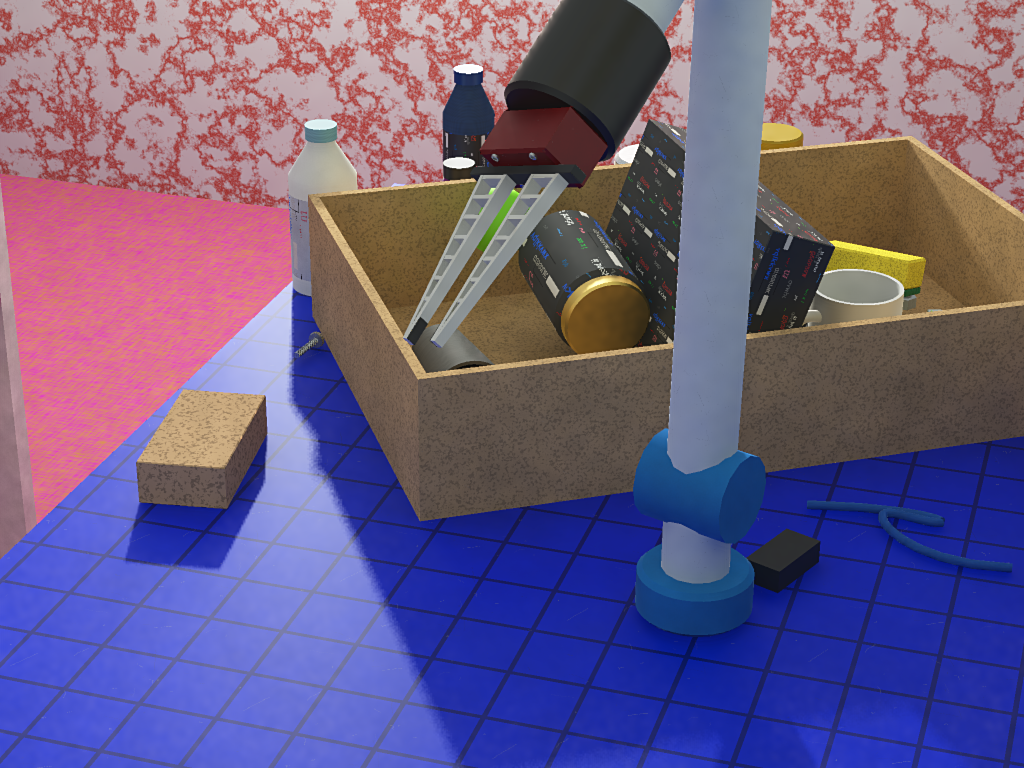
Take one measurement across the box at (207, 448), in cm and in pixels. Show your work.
Physical size: about 9.0 cm
Edges: (148, 444), (256, 452)
Size in the image = sqrt((256 - 148)^2 + (452 - 444)^2) = 108 px
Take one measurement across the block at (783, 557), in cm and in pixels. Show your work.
Physical size: about 3.4 cm
Edges: (771, 540), (798, 577)
Size in the image = sqrt((798 - 771)^2 + (577 - 540)^2) = 46 px
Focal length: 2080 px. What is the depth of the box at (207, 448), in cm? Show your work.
Depth = focal length * physical size / size in the image = 2080 * 9.0 / 108 = 173.3 cm
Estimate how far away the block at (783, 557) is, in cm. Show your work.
Depth = focal length * physical size / size in the image = 2080 * 3.4 / 46 = 153.7 cm
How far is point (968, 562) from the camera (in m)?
1.527
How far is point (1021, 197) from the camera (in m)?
4.139
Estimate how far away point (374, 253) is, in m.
1.914
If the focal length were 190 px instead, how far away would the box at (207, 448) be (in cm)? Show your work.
Depth = focal length * physical size / size in the image = 190 * 9.0 / 108 = 15.8 cm
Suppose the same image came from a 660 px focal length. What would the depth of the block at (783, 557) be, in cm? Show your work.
Depth = focal length * physical size / size in the image = 660 * 3.4 / 46 = 48.8 cm
